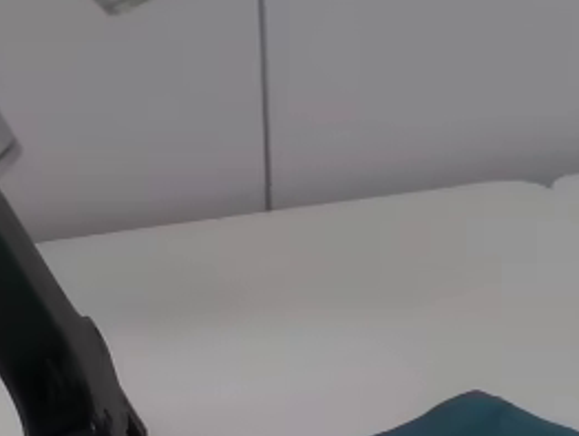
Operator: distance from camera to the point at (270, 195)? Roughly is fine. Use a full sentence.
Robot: The z-distance from the camera to the point at (270, 195) is 34 inches.
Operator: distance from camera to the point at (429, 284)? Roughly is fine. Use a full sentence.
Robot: The z-distance from the camera to the point at (429, 284) is 29 inches.
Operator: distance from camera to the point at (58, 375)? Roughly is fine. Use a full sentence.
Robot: The z-distance from the camera to the point at (58, 375) is 17 inches.
